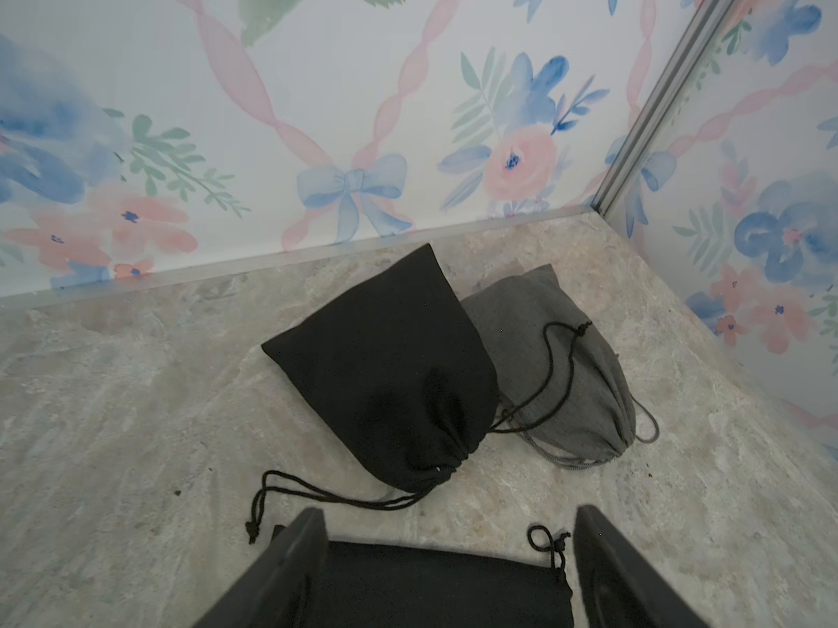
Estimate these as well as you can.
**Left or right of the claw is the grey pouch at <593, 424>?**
Right.

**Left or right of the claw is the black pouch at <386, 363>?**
Left.

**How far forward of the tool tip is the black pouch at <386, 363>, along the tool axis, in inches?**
7.4in.

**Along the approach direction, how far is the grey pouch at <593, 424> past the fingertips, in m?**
0.204m.

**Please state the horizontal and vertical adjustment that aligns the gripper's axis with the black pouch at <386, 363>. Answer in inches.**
Left by 2.1in, down by 3.0in.

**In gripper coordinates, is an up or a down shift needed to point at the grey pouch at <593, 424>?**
Down.

